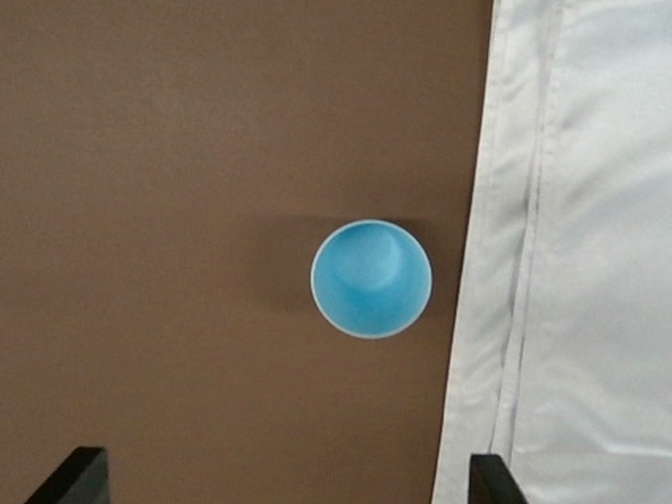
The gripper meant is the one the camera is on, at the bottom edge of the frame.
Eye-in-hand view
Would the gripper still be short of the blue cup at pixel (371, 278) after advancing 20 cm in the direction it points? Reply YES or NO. YES
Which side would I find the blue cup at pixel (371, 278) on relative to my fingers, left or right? Right, I think.
